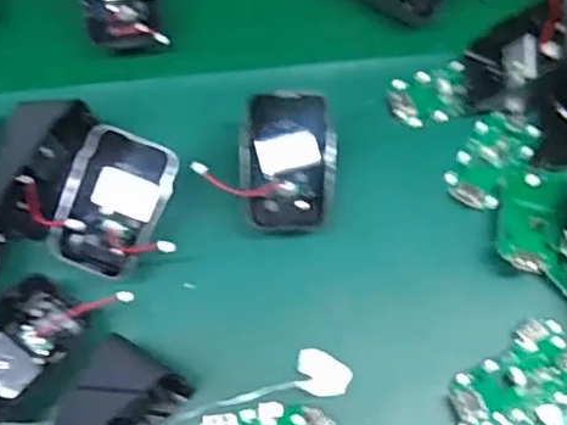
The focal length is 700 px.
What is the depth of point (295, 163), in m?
0.342
